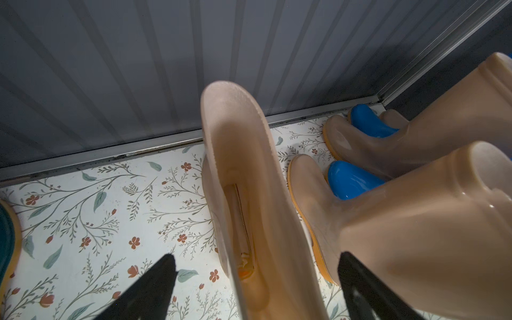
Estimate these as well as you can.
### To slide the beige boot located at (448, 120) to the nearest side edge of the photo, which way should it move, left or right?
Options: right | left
right

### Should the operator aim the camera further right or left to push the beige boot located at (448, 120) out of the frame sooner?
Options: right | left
left

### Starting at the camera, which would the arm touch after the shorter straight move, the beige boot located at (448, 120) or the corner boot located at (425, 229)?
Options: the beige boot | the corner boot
the corner boot

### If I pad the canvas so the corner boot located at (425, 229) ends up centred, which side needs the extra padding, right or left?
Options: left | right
right

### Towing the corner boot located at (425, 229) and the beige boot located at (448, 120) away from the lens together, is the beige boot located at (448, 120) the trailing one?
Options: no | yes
no

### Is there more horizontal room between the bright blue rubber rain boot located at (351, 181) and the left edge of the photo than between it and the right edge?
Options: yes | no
yes

